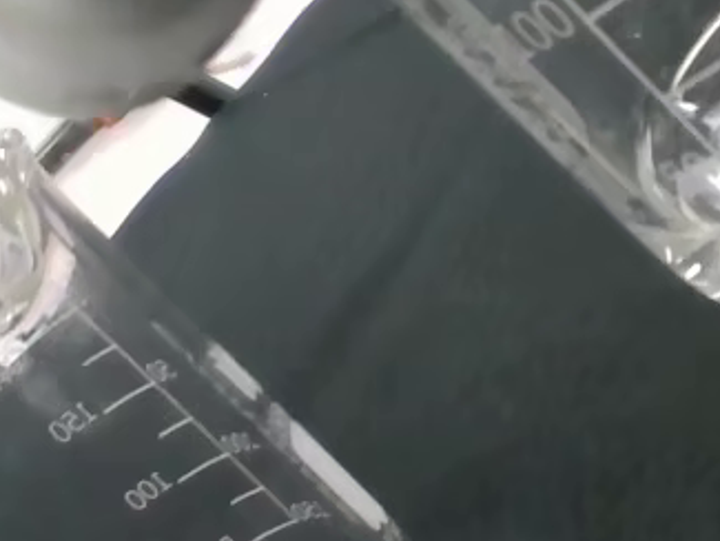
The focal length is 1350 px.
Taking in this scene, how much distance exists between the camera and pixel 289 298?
37.2cm

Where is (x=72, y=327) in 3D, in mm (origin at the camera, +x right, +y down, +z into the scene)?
(-35, 7, 169)

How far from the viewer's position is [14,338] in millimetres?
164

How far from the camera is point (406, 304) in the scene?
1.030 feet

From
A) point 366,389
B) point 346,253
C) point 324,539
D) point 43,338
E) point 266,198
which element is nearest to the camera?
point 43,338

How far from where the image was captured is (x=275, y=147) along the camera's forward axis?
0.510 m

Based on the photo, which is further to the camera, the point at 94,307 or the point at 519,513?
the point at 519,513

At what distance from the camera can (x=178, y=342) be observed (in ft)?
0.594

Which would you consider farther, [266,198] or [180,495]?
[266,198]

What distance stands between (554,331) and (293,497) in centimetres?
8.3

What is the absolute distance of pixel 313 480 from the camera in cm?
19.5

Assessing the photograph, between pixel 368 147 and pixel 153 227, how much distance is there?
13.5 centimetres

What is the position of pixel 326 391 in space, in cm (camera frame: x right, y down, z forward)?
(-0.7, 2.7, 30.7)

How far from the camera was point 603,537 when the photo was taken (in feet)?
0.653

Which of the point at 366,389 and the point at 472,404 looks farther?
the point at 366,389

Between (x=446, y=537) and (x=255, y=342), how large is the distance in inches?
5.59

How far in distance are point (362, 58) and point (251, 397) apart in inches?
13.92

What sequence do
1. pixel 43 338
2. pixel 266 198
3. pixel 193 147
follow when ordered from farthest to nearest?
pixel 193 147
pixel 266 198
pixel 43 338

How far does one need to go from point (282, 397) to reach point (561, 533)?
125 millimetres

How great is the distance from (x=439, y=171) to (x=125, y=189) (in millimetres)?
290

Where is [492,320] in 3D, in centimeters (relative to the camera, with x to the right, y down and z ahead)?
(2.7, 1.0, 27.8)

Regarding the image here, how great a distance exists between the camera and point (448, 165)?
0.369m

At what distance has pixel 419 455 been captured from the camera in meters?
0.255
